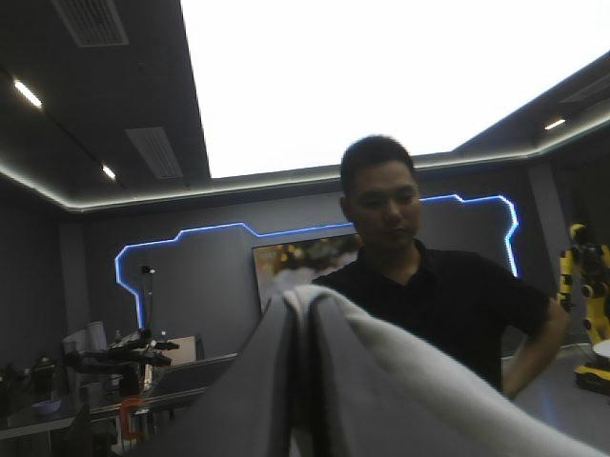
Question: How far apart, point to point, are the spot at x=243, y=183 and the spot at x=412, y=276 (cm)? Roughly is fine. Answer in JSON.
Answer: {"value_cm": 319}

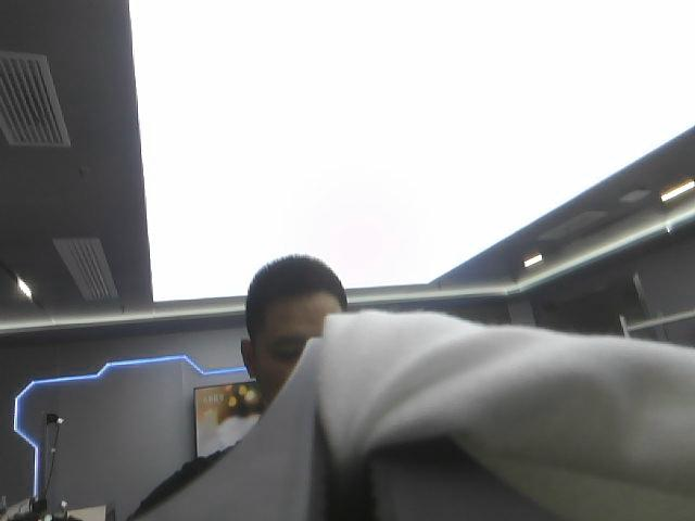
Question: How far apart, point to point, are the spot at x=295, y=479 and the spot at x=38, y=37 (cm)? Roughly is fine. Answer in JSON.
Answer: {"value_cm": 186}

